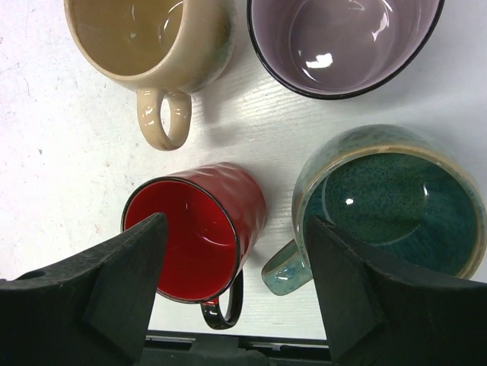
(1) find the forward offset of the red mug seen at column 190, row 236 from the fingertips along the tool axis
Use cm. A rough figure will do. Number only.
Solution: 6
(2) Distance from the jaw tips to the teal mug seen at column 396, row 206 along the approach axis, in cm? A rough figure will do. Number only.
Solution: 5
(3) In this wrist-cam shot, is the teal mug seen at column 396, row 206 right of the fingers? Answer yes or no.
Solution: Yes
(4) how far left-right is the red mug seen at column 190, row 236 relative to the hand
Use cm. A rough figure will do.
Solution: left by 4
